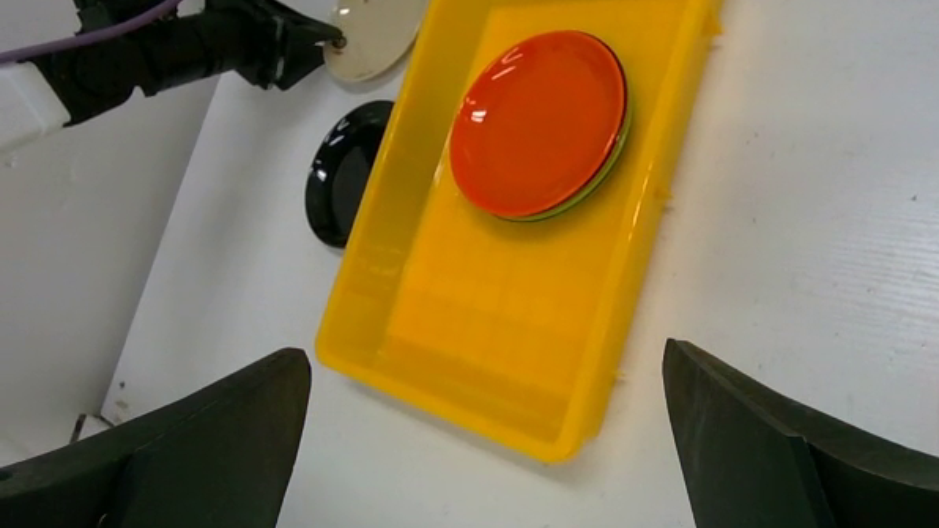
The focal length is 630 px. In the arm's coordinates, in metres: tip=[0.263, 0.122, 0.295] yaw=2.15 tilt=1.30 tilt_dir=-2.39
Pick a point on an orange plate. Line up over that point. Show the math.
Orange plate: at (541, 115)
Going straight down, the gripper lands at: (748, 451)
Error right in the picture ≈ -0.110 m
Error up in the picture ≈ 0.254 m
Picture right, in the arm's axes = (cos(yaw), sin(yaw)) = (cos(2.15), sin(2.15)) = (-0.547, 0.837)
Picture up, in the arm's axes = (-sin(yaw), cos(yaw)) = (-0.837, -0.547)
Move = error right · picture right + error up · picture up = -0.110 · (-0.547, 0.837) + 0.254 · (-0.837, -0.547) = (-0.152, -0.231) m
New position = tip + move = (0.263, 0.122) + (-0.152, -0.231) = (0.111, -0.109) m
Length of the move = √((-0.152)² + (-0.231)²) = 0.277 m
Lined up before moving (within 0.02 m)? 0.277 ≥ 0.02, so no
